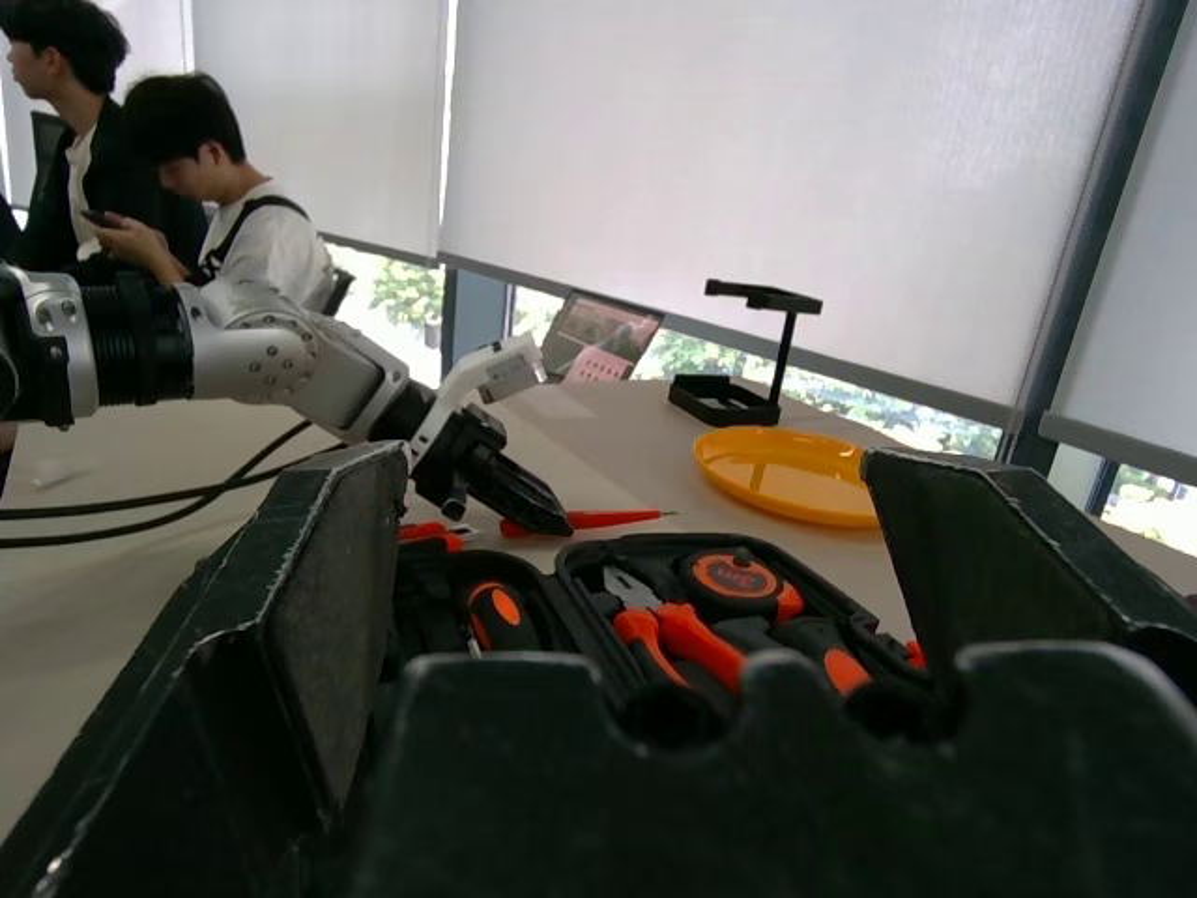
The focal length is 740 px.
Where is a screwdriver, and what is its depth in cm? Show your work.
Pixel: (500, 622)
Edge pixels: (470, 616), (528, 616)
Apparent size = 528 - 470 = 58 px
True size ≈ 2.7 cm
Distance = focal length * true size / apparent size = 740 * 2.7 / 58 = 34.4 cm
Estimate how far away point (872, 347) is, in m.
0.995
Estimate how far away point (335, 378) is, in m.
0.403
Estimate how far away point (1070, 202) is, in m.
0.822
